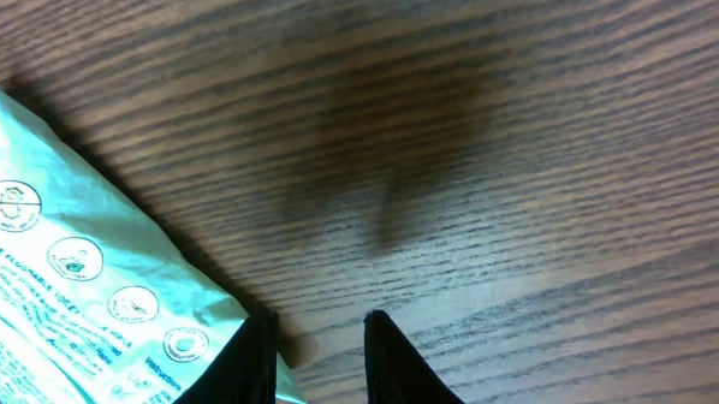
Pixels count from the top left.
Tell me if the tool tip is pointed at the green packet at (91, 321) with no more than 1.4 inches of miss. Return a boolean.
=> false
